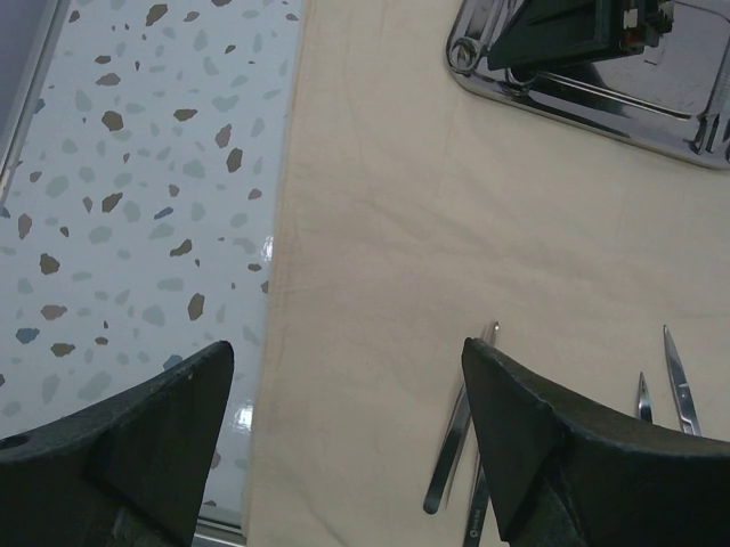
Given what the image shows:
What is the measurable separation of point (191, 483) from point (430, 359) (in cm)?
22.0

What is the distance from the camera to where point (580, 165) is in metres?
0.33

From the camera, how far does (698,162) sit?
0.32 metres

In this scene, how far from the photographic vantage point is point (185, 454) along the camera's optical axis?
10.8 cm

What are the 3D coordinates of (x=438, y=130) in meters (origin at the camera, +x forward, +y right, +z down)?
(0.340, 0.051, -0.113)

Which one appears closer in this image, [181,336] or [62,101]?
[181,336]

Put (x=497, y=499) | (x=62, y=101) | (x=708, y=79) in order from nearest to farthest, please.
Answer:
(x=497, y=499), (x=708, y=79), (x=62, y=101)

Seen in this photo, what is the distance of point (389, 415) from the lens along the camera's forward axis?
1.014 feet

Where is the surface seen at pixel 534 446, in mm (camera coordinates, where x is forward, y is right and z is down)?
(87, 32, 33)

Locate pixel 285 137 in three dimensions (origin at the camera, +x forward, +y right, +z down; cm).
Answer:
(35.1, -6.9, -11.1)

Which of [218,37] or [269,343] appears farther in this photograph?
[218,37]

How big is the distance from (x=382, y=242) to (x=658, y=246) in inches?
7.82

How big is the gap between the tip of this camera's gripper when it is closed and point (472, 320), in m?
0.19

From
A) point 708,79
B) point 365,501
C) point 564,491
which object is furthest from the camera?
point 708,79

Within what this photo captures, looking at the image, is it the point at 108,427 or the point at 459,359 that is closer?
the point at 108,427

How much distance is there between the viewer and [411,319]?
31.9cm

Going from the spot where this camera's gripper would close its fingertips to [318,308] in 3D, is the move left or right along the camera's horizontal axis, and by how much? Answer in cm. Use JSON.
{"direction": "left", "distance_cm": 3.1}

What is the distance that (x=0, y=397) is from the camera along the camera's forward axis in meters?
0.33

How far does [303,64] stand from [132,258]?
0.677 feet

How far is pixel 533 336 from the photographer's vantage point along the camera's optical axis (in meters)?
0.31

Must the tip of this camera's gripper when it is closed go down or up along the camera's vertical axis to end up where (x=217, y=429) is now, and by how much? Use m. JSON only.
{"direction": "down", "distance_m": 0.021}

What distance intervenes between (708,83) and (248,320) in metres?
0.39

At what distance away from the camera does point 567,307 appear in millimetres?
314

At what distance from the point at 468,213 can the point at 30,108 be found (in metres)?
0.38

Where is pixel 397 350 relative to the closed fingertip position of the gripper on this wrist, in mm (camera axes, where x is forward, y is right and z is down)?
(168, 26, 28)

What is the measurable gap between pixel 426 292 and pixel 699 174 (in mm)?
219

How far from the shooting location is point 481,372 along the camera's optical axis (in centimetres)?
12.5
